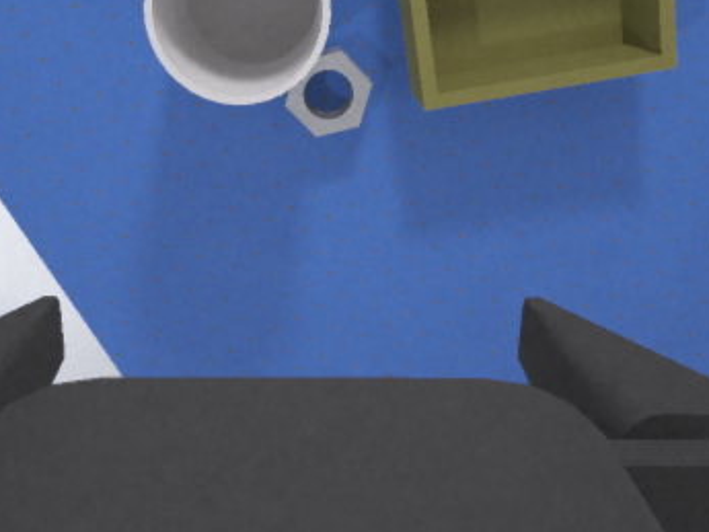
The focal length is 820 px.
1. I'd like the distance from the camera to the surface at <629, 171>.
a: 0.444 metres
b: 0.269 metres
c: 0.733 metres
a: 0.444 metres
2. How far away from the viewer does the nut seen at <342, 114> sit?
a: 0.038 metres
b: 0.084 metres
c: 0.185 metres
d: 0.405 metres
d: 0.405 metres
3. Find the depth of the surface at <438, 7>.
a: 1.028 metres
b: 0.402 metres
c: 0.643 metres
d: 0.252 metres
b: 0.402 metres
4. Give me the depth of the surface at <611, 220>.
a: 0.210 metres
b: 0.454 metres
b: 0.454 metres
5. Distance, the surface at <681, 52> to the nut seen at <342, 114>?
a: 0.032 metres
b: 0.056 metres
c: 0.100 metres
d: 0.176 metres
d: 0.176 metres
